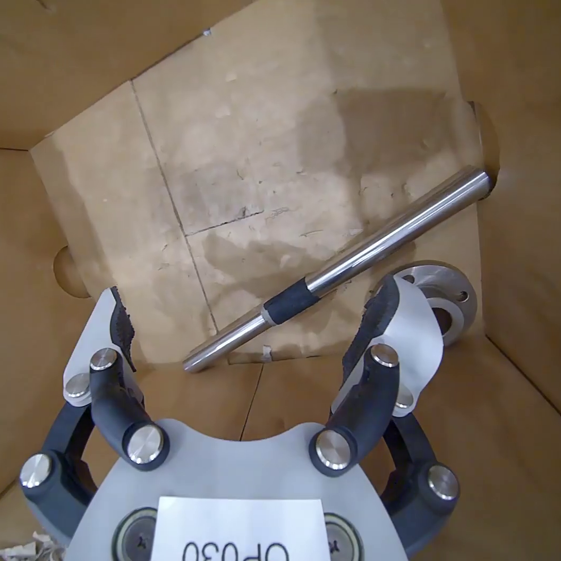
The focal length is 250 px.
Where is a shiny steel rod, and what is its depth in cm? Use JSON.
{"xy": [470, 184], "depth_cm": 11.3}
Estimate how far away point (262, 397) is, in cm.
16.5
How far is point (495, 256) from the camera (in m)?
0.123
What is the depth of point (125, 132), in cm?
17.4
